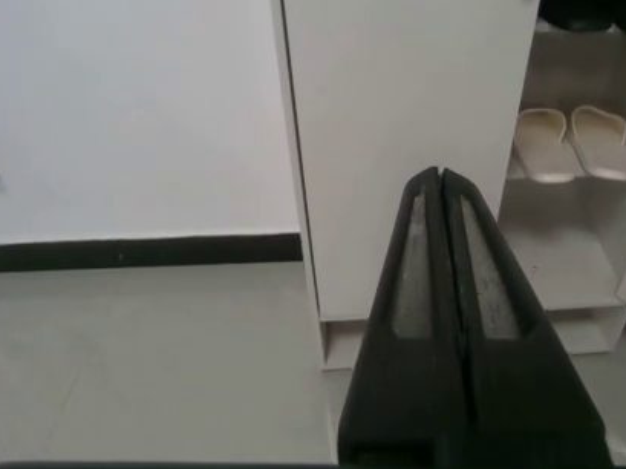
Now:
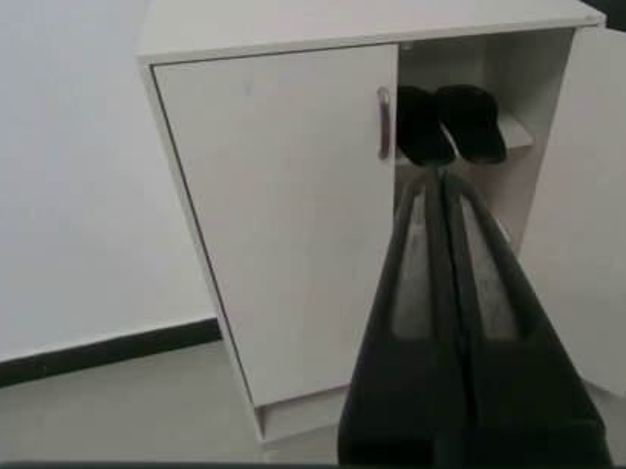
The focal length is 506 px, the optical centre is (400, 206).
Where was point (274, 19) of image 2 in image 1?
out of view
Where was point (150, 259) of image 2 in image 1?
[238, 150]
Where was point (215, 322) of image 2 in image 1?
[297, 236]
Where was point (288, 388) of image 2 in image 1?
[365, 304]
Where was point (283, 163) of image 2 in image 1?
out of view
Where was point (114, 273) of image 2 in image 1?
[199, 160]
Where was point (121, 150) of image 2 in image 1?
[224, 9]
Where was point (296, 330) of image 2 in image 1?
[386, 224]
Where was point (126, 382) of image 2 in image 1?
[196, 286]
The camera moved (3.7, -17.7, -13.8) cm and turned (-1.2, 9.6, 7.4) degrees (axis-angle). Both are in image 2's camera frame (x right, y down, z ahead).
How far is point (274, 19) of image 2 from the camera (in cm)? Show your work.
Match in image 1: out of view, so can't triangulate
Depth by eye ~ 55.7 cm
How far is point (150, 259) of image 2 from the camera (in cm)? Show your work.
Match in image 1: (238, 150)
Lens distortion: small
Without the rotation = (238, 150) rotated by (1.2, -9.6, -7.4) degrees = (131, 163)
Shift in y = 163 - 259 = -96 px
Pixels from centre = 163 - 206 = -43 px
Depth = (focal length * move down - pixels from centre * move ahead) / shift = (506 * (-17.7) - (-43) * (-13.8)) / (-96) = (-8956.2 - 593.4) / (-96) = -9549.6 / (-96) = 99.5 cm
